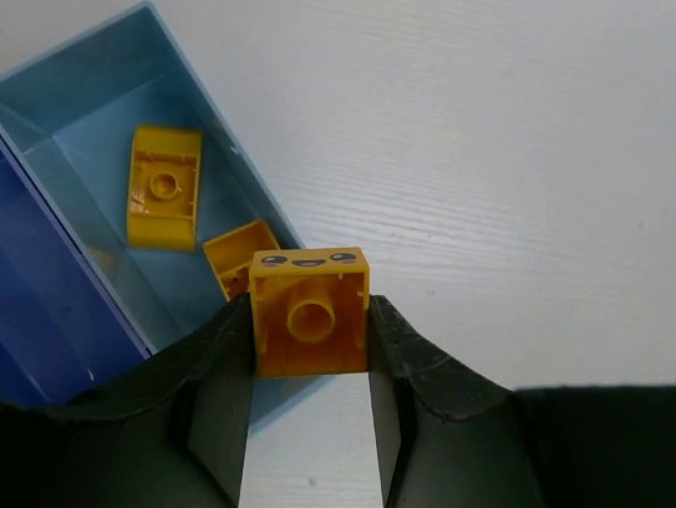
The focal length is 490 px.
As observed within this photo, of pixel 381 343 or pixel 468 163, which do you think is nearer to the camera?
pixel 381 343

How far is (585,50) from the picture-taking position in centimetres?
31.0

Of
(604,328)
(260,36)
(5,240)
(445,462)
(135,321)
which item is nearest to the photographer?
(445,462)

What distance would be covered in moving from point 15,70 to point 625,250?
0.342 m

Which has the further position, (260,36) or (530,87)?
(530,87)

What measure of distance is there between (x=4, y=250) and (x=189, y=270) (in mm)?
89

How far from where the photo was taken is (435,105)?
0.288 m

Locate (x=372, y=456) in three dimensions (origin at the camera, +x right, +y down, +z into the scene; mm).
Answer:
(20, 116, 279)

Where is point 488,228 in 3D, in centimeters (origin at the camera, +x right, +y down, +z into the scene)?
(9.1, -1.5, 29.5)

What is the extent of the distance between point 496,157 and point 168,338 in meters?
0.213

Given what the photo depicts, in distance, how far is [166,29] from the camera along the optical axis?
18.4 cm

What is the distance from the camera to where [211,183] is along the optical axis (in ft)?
0.831

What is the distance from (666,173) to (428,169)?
0.169m

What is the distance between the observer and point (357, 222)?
0.910 feet

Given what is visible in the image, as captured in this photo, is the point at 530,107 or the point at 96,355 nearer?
the point at 96,355

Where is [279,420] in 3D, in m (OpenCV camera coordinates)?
(-0.032, 0.091, 0.267)

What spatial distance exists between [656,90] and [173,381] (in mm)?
362

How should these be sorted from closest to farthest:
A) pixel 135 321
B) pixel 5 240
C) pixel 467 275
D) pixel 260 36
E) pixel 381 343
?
pixel 381 343
pixel 135 321
pixel 5 240
pixel 260 36
pixel 467 275

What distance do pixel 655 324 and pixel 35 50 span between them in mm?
399

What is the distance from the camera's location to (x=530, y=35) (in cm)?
30.2

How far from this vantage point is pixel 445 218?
0.947ft

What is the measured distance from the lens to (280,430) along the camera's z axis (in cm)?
26.8

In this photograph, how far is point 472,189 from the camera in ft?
0.960
